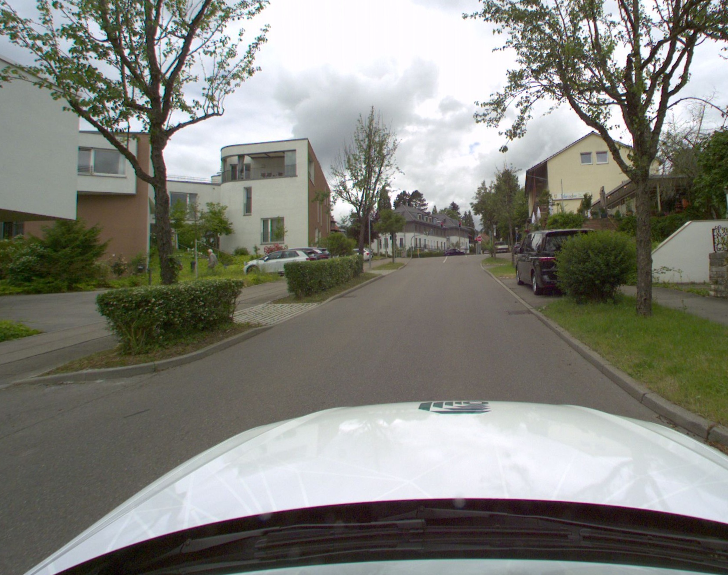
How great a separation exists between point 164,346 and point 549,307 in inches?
277

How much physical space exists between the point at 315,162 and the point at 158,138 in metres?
39.1

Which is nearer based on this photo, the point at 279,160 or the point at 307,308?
the point at 307,308

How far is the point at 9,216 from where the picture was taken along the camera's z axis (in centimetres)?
1660

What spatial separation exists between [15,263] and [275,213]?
61.9 feet

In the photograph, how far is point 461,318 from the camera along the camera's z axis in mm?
8858

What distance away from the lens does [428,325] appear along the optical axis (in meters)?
8.26

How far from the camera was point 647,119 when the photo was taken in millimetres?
5774

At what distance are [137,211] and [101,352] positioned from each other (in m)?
25.0

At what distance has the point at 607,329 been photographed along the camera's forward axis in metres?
5.95

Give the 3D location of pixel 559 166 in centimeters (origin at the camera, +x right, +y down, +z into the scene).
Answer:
(1831, -1108, 3630)

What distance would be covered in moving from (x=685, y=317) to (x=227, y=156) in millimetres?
41955

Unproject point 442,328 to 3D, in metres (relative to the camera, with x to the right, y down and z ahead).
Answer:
(1.51, 0.74, 7.93)

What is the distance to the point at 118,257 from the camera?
91.1 feet

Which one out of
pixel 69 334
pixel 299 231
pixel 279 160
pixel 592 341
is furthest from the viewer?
pixel 279 160

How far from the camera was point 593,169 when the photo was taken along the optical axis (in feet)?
116

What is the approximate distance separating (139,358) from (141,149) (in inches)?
1058

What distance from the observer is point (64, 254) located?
2417 centimetres

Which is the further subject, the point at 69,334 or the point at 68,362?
the point at 69,334

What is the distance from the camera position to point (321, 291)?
51.0 feet

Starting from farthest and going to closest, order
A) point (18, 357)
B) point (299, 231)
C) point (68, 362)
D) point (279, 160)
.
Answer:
point (279, 160)
point (299, 231)
point (18, 357)
point (68, 362)

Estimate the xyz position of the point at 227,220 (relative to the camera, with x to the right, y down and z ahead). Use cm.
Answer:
(-1195, -622, 4189)

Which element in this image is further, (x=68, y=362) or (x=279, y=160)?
(x=279, y=160)
